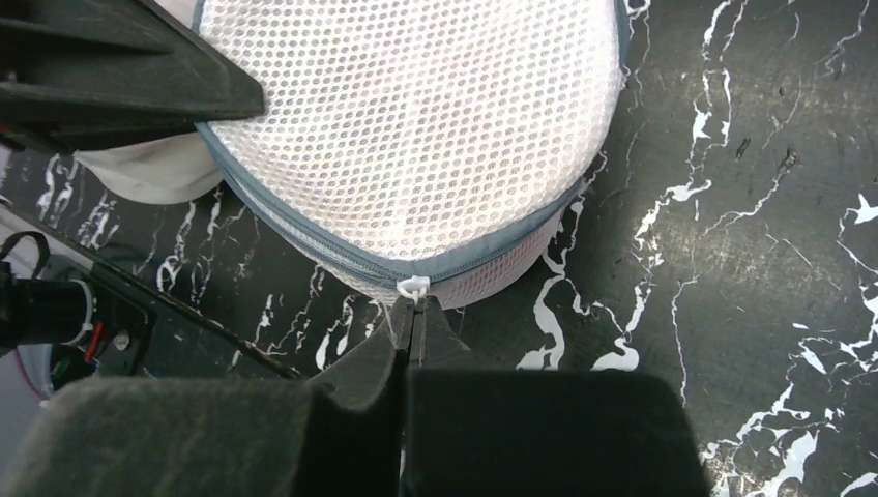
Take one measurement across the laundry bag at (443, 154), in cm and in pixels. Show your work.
Real size ≈ 13.1 cm
Opposite edges: (212, 154), (595, 154)
Size in the image = 595 - 212 = 383 px
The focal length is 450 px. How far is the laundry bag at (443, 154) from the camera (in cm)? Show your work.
Distance = focal length × real size / size in the image = 450 × 13.1 / 383 = 15.4 cm
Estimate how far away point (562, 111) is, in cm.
15.1
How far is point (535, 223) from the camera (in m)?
0.145
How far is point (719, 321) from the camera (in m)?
0.233
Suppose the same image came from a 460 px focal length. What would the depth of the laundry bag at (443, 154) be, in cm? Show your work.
Distance = focal length × real size / size in the image = 460 × 13.1 / 383 = 15.7 cm
